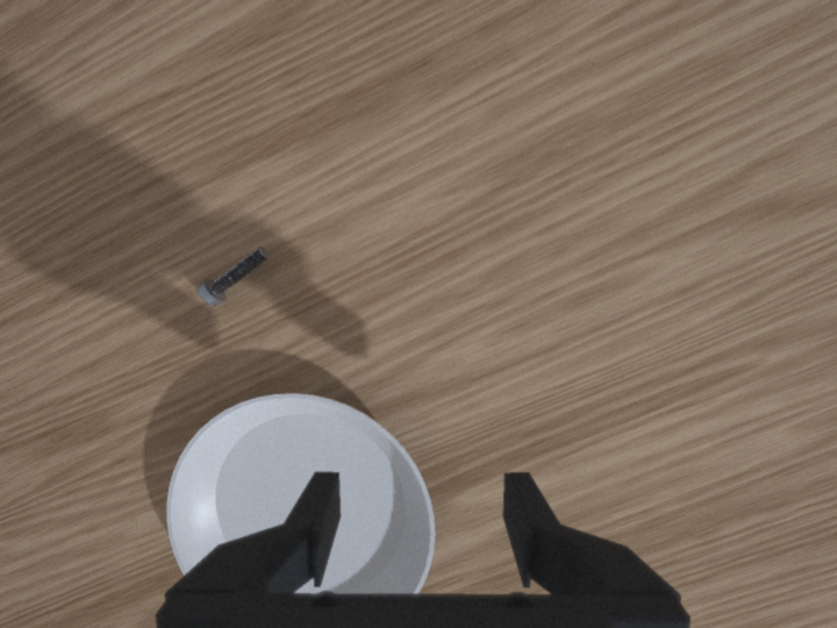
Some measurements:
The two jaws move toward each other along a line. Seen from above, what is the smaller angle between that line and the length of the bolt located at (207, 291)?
35°
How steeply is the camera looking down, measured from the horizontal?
82°
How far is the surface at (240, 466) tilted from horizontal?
0°
